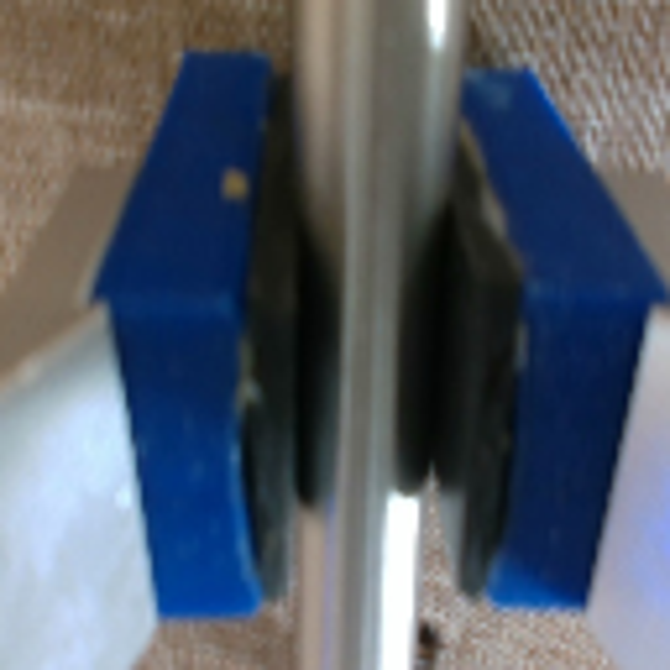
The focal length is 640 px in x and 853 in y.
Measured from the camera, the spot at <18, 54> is 19 centimeters away.
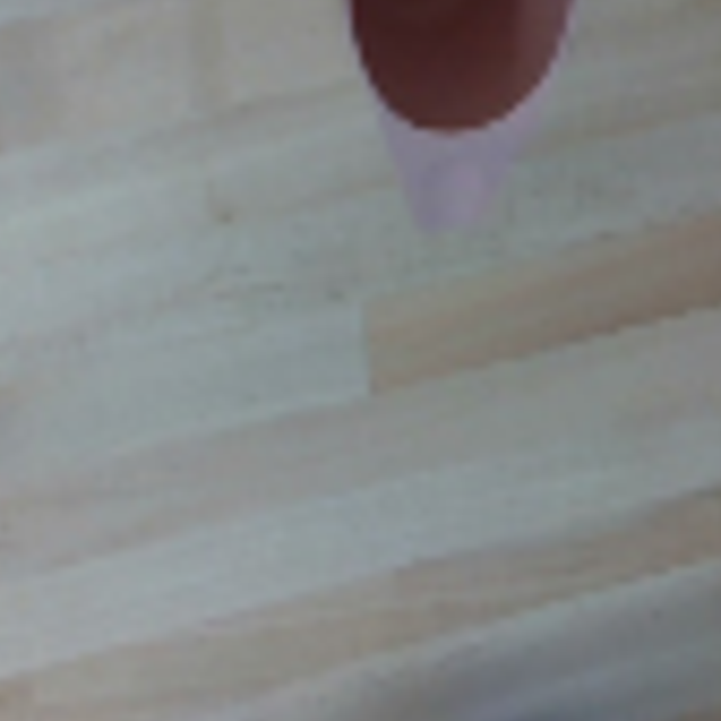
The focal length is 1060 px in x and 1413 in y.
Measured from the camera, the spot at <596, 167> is 46 centimeters away.
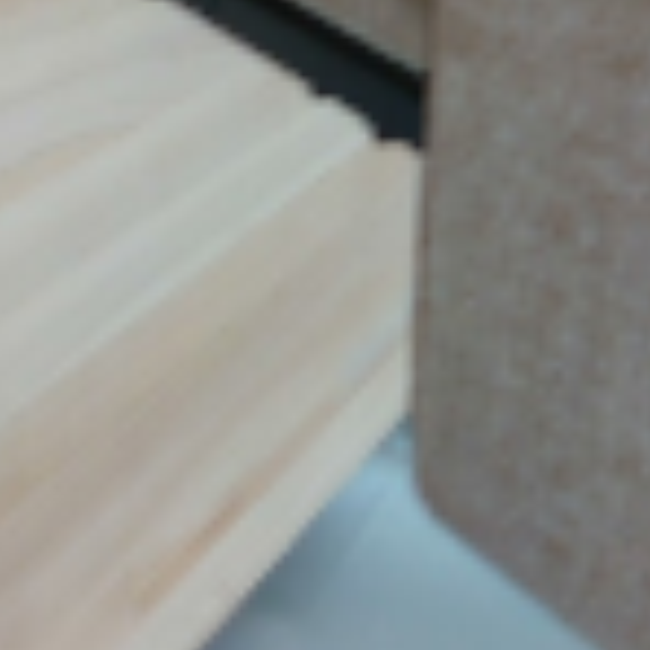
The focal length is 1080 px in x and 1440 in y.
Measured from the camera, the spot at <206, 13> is 42 centimeters away.
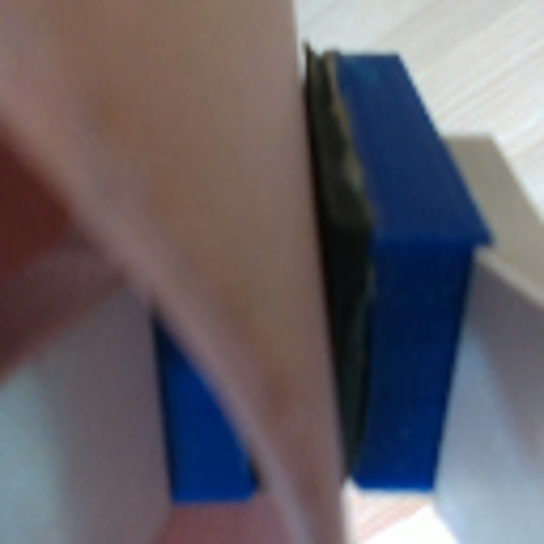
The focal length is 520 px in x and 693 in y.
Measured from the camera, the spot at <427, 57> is 14 centimeters away.
